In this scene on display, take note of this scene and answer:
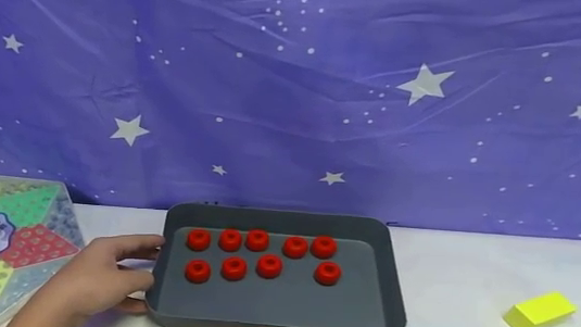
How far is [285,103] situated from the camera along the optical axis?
51.5 cm

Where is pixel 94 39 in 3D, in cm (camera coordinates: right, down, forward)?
(-18.8, -13.3, 48.4)

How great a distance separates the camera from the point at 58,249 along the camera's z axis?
21.42 inches

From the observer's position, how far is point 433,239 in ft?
2.241

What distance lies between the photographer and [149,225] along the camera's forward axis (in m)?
0.664

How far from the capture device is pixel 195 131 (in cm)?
56.5

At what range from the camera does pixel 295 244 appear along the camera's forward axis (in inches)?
23.30

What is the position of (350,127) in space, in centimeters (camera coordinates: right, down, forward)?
(5.9, -3.8, 53.7)

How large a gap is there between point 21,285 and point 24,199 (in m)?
0.165

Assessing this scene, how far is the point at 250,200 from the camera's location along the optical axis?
0.643 metres

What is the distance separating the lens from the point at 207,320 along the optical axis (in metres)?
0.503

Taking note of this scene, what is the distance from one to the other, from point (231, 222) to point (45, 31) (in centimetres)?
30.4

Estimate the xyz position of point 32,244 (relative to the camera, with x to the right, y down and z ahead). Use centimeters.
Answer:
(-30.8, 10.3, 54.8)

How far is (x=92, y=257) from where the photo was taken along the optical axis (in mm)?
438
